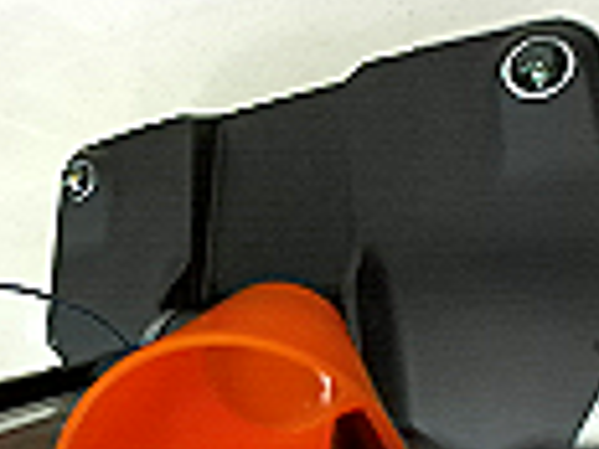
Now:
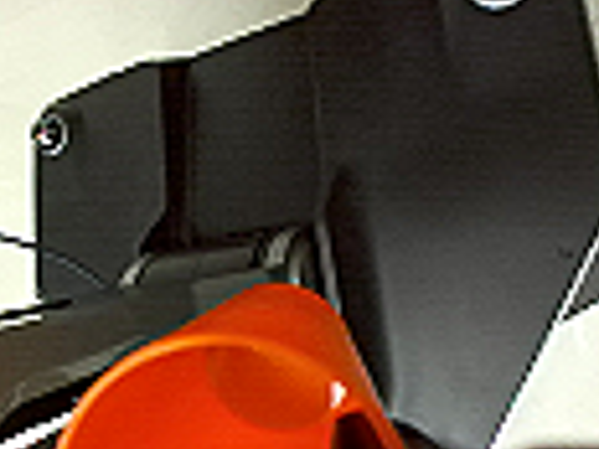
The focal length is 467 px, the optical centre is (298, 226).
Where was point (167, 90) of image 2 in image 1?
[199, 146]
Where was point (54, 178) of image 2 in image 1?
[76, 224]
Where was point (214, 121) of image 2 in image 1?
[243, 181]
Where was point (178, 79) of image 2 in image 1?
[210, 136]
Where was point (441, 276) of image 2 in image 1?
[469, 361]
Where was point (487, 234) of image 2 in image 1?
[519, 323]
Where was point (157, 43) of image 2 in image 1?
[193, 99]
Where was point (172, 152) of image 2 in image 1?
[200, 208]
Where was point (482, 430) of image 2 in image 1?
out of view
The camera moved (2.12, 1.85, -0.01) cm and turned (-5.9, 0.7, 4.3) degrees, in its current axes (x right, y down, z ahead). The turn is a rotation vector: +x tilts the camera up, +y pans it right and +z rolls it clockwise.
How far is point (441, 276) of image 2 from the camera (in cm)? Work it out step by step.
In image 1: (469, 361)
Lens distortion: small
With the camera's turn undone = (469, 361) rotated by (5.9, -0.7, -4.3) degrees = (466, 297)
Disparity in x = 466 - 441 = 25 px
Pixels from centre = 466 - 298 = 168 px
Depth = (focal length × move right - pixels from centre × move ahead) / disparity = (467 × 2.12 - 168 × (-0.01)) / 25 = (990.04 - (-1.68)) / 25 = 991.72 / 25 = 39.7 cm
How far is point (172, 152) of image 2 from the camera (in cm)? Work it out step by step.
In image 1: (200, 208)
Lens distortion: small
With the camera's turn undone = (200, 208) rotated by (5.9, -0.7, -4.3) degrees = (190, 167)
Disparity in x = 190 - 172 = 18 px
Pixels from centre = 190 - 298 = -108 px
Depth = (focal length × move right - pixels from centre × move ahead) / disparity = (467 × 2.12 - (-108) × (-0.01)) / 18 = (990.04 - 1.08) / 18 = 988.96 / 18 = 54.9 cm
